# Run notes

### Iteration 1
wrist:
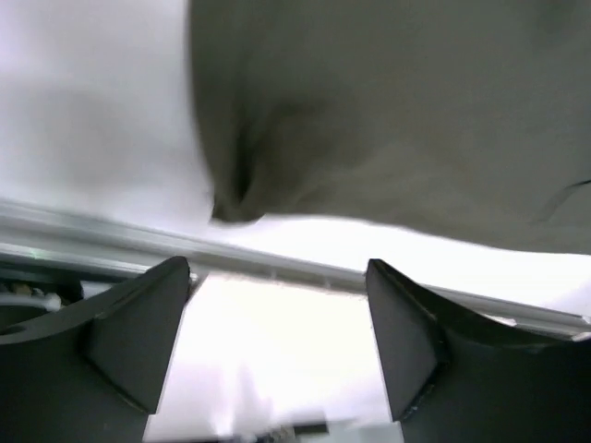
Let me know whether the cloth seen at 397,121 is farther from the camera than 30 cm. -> No
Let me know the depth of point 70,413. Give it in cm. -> Estimated at 7.2 cm.
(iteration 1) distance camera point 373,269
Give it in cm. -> It's 13.4 cm away.
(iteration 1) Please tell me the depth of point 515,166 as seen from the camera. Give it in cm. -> Its depth is about 21.2 cm.

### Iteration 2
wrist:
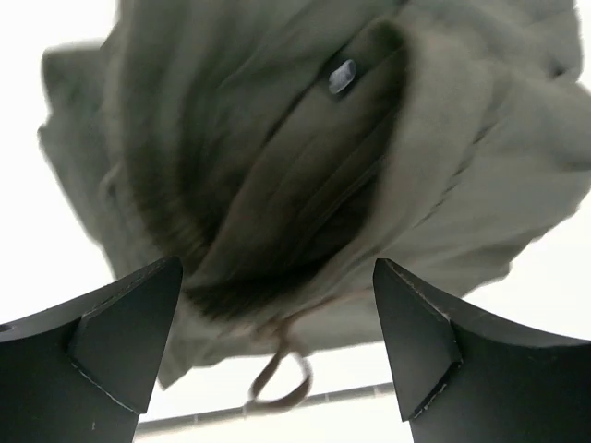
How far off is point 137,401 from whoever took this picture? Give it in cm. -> 10.9 cm or so.

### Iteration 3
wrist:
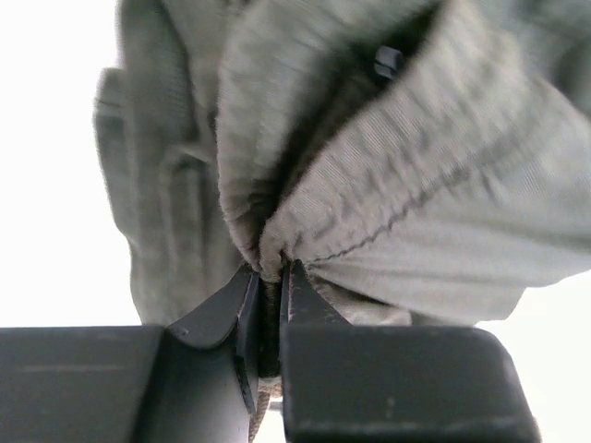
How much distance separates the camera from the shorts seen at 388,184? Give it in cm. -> The depth is 16.1 cm.
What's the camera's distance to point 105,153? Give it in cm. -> Roughly 15.6 cm from the viewpoint.
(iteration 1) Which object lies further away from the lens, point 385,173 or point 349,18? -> Point 385,173 is the farther one.
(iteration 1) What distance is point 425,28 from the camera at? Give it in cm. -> Its depth is about 13.8 cm.
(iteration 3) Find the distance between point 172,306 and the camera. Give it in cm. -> Its depth is about 21.1 cm.
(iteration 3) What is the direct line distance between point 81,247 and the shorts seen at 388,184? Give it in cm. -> Roughly 15.5 cm.
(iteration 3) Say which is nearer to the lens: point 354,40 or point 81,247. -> It looks like point 354,40 is nearer.
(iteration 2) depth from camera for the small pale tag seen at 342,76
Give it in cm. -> Its depth is about 16.2 cm.
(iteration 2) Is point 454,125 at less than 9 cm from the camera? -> No
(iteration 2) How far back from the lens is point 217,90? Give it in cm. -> I'd estimate 16.4 cm.
